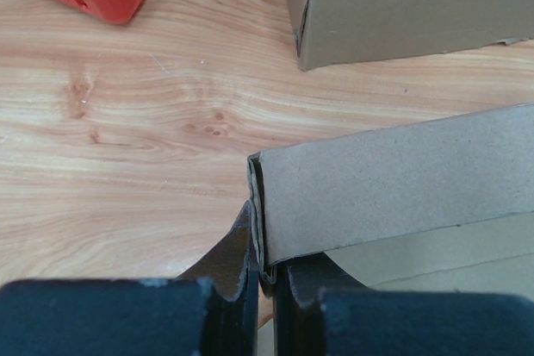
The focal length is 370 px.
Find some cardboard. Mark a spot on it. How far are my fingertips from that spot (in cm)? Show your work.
Where the fingertips would meet: pixel (267, 210), depth ≈ 14.9 cm
Cardboard: pixel (369, 186), depth ≈ 8.9 cm
Ahead = object depth − fingertip depth = 8.9 − 14.9 = -6.0 cm
Right of the fingertips ≈ 2.5 cm
Down from the fingertips ≈ -1.3 cm
Distance = √(ahead² + right² + down²) = √((-6.0)² + 2.5² + (-1.3)²) = 6.6 cm
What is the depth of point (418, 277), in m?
0.21
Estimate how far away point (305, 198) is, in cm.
8.9
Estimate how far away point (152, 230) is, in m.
0.22
